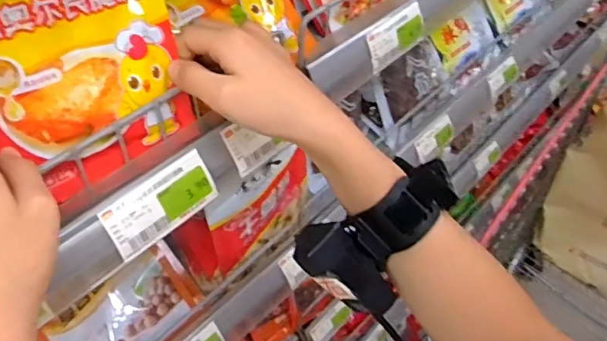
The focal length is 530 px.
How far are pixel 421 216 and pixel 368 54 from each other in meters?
0.190

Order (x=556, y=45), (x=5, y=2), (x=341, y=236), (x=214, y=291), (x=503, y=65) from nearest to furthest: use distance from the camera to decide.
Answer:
1. (x=5, y=2)
2. (x=341, y=236)
3. (x=214, y=291)
4. (x=503, y=65)
5. (x=556, y=45)

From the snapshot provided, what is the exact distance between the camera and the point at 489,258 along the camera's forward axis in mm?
360

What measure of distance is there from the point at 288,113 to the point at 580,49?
114.7 cm

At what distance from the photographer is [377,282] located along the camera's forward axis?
34.9cm

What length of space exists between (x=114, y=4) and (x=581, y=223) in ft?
3.770

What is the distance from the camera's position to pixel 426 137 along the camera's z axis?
720mm

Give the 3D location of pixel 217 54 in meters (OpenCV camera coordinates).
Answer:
(-0.055, -0.073, 0.326)

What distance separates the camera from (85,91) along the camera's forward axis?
0.305 m

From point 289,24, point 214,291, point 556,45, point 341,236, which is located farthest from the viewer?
point 556,45

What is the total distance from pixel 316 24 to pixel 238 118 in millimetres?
166

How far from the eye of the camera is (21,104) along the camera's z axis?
0.286 meters

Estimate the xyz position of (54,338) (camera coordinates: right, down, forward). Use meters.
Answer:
(-0.211, 0.141, 0.449)

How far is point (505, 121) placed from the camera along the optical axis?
3.418 feet

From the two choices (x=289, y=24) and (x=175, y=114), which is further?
(x=289, y=24)

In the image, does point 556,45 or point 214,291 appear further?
point 556,45

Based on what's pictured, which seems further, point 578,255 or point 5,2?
point 578,255

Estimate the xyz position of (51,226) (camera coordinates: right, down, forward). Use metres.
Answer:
(-0.126, 0.027, 0.259)

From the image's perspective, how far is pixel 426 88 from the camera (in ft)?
2.284

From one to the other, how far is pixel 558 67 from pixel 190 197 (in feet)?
3.453

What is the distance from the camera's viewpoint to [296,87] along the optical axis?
0.334 meters

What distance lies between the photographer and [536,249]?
1.221m

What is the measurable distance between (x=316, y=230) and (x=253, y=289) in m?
0.238
